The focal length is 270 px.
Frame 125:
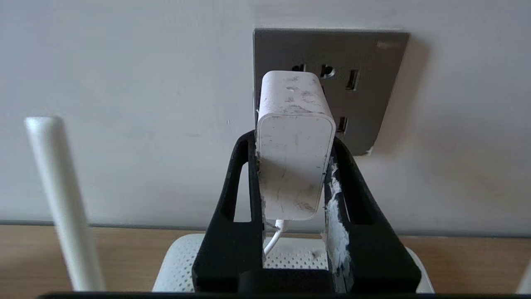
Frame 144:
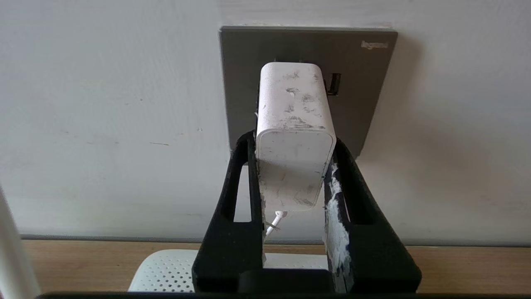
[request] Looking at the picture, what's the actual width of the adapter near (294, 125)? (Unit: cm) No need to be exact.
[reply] 3
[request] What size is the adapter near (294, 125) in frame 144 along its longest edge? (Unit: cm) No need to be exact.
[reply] 7
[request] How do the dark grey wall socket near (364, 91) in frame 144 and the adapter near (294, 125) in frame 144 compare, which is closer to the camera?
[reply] adapter
